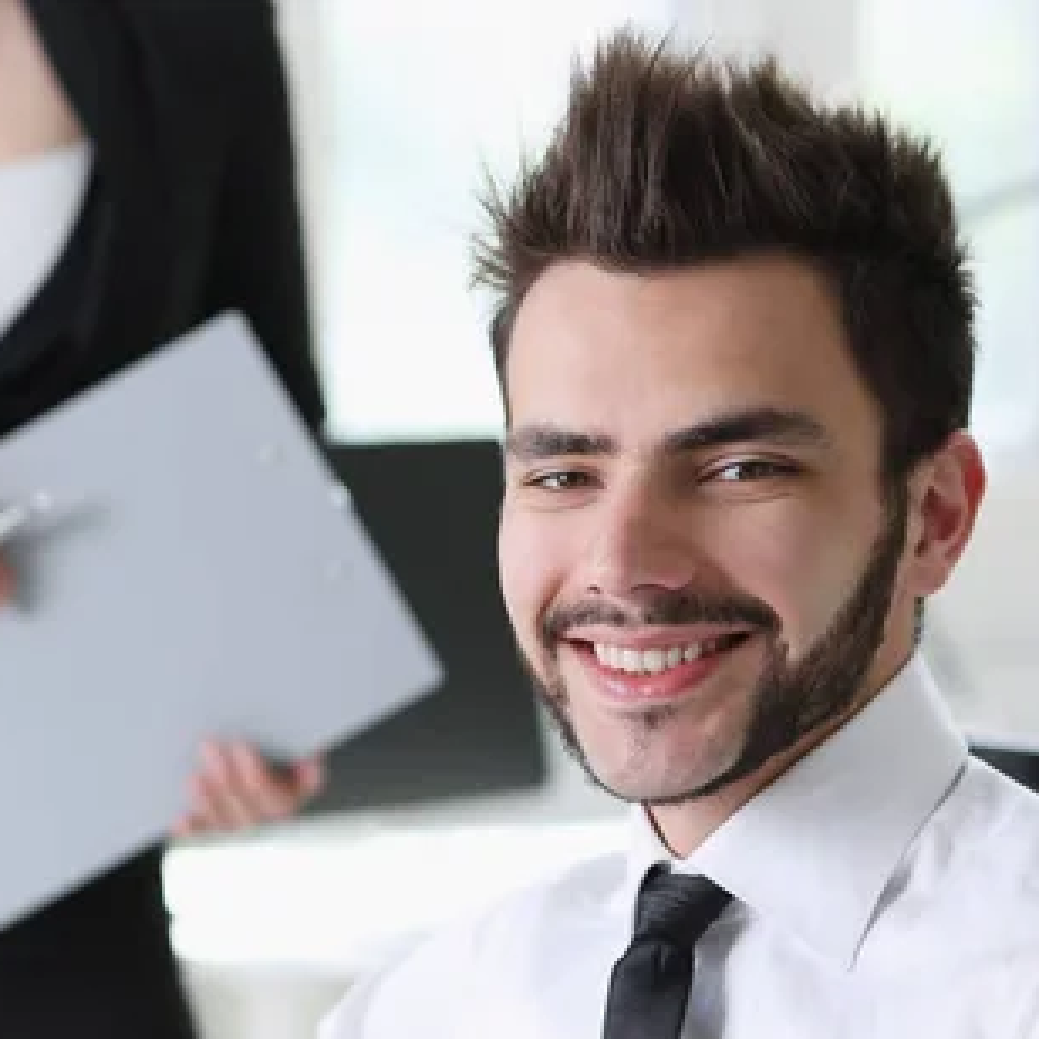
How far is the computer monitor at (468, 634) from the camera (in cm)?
331.6
